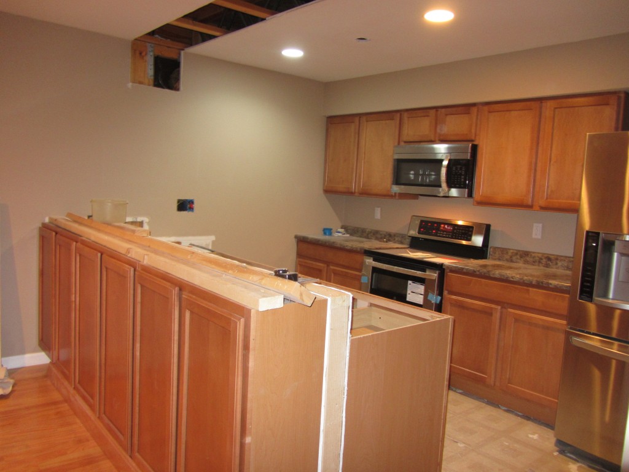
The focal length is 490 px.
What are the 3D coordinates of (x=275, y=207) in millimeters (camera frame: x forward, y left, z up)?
(4664, 375, 274)

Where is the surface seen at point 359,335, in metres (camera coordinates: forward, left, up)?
(1.94, -0.18, -0.40)

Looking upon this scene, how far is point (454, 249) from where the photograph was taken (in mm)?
4020

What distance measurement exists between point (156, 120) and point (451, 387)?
306 centimetres

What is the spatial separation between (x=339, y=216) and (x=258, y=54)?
197 centimetres

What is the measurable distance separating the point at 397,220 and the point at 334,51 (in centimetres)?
175

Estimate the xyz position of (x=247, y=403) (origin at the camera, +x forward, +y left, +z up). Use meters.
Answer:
(1.38, 0.19, -0.48)

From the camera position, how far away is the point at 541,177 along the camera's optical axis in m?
3.32

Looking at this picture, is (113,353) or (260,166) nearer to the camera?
(113,353)

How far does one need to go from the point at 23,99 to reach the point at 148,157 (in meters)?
0.91

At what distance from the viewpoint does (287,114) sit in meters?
4.62

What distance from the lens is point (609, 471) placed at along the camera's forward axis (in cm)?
261

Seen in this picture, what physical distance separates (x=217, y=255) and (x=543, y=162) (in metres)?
2.40

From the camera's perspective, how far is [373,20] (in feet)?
9.39

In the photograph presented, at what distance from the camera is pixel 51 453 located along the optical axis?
2.48 m

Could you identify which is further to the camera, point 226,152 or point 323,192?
point 323,192

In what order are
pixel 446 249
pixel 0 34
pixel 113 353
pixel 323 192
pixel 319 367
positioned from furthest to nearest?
pixel 323 192, pixel 446 249, pixel 0 34, pixel 113 353, pixel 319 367

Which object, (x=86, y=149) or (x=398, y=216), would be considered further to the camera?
(x=398, y=216)

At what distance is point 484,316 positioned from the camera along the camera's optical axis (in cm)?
331

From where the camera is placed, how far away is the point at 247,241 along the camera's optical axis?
4488 mm

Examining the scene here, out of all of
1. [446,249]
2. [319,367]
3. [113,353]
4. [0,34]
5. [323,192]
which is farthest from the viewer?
[323,192]

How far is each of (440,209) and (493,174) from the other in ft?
2.56

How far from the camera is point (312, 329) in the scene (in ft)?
4.88
